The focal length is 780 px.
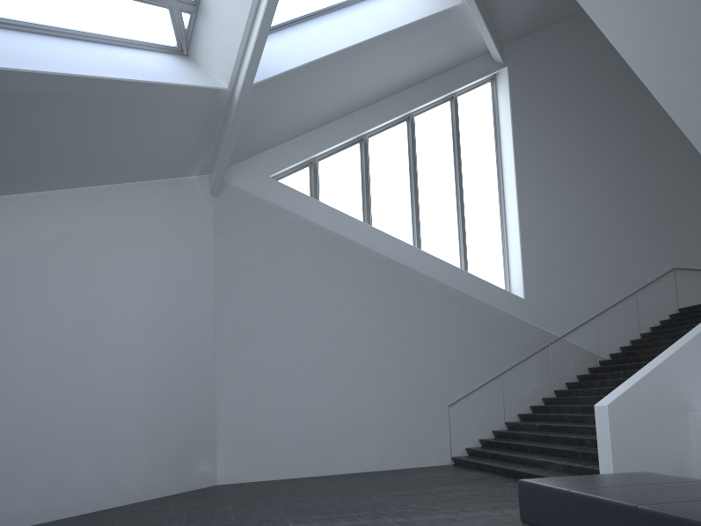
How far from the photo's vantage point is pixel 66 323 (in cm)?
1127

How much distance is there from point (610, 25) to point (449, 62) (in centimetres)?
693

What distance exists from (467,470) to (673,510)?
10139 millimetres

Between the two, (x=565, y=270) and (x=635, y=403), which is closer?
(x=635, y=403)

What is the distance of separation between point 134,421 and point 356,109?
8.46 metres

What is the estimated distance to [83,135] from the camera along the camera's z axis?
37.0 feet

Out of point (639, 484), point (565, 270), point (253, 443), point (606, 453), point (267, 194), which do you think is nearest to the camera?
point (639, 484)

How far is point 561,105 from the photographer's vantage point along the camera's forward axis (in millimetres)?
20183

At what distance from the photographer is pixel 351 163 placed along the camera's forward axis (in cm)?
1778

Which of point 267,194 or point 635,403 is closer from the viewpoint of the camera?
point 635,403

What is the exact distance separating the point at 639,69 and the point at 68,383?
9874mm

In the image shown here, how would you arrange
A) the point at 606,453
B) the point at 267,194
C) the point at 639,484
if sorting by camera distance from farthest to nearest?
1. the point at 267,194
2. the point at 606,453
3. the point at 639,484

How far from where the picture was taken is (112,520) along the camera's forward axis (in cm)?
1041

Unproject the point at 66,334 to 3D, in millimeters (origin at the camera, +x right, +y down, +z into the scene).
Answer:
(-4084, 1033, 11245)

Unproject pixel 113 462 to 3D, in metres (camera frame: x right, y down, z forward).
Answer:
(-3.63, 3.05, 11.88)

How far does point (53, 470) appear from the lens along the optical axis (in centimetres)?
1071

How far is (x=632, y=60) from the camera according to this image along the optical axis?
12204 mm

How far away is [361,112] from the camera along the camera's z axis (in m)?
17.4

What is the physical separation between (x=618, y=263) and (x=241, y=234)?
33.4 feet

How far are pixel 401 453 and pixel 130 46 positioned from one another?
31.3ft

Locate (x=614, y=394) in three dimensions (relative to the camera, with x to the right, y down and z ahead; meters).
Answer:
(3.66, 1.82, 10.71)

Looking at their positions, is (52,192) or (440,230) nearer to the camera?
(52,192)

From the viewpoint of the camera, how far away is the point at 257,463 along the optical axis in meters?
15.0
